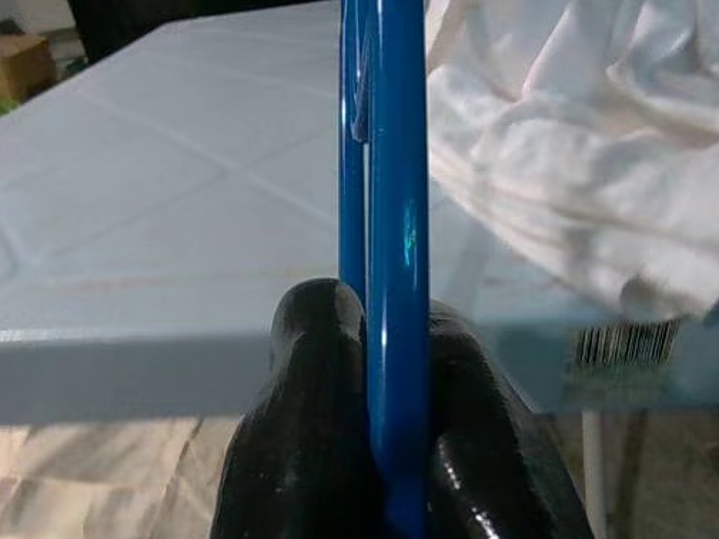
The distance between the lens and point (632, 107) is 225 mm.
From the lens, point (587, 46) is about 241 mm away.
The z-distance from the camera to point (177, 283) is 224 mm.
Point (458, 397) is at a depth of 64 mm.
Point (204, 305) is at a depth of 209 mm.
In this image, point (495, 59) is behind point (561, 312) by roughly 88 mm.
